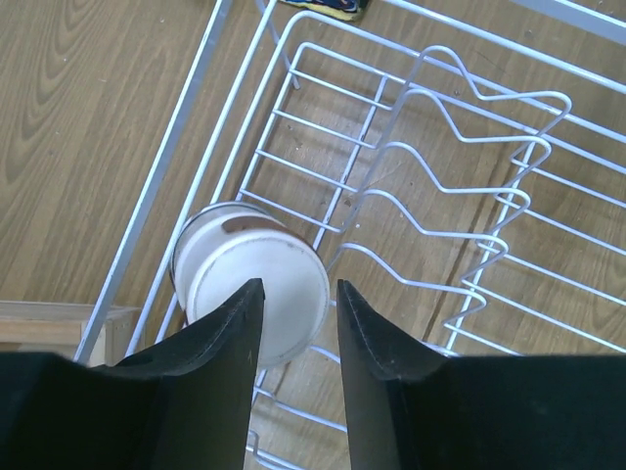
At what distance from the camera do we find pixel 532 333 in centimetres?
27.7

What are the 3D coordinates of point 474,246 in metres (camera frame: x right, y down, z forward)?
(0.116, 0.005, 0.278)

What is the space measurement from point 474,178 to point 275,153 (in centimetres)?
14.7

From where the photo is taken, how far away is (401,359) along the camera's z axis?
0.243ft

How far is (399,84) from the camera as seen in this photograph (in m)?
0.279

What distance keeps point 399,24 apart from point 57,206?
0.290 metres

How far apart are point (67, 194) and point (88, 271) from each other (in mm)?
61

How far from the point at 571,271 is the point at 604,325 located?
0.046m

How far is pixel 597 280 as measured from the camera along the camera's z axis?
275 millimetres

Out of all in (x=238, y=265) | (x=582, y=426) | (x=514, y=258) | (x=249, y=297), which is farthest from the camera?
(x=514, y=258)

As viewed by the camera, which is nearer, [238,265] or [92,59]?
[238,265]

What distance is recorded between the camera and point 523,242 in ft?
0.908

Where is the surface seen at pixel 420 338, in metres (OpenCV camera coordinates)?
(0.077, 0.072, 0.281)

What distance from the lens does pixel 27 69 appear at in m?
0.288

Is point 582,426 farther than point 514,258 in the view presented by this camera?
No

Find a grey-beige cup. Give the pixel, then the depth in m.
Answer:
(240,250), 0.157 m

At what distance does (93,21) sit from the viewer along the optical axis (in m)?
0.286

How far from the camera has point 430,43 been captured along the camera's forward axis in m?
0.278
